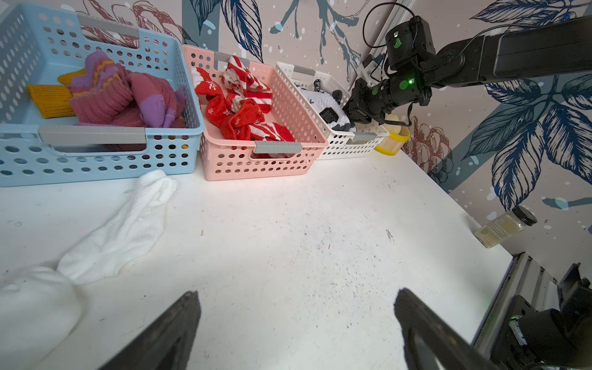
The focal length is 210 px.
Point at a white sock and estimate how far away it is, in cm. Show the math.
Position in the image: (128, 224)
Endpoints: (109, 218), (144, 253)
Span in the image = √((144 − 109)² + (253 − 218)²) = 49 px
Actual span ≈ 5.6 cm
Distance = focal length × actual span / span in the image = 210 × 5.6 / 49 = 24.0 cm
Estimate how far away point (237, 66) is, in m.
0.45
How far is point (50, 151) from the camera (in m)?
0.21
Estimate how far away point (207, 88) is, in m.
0.38
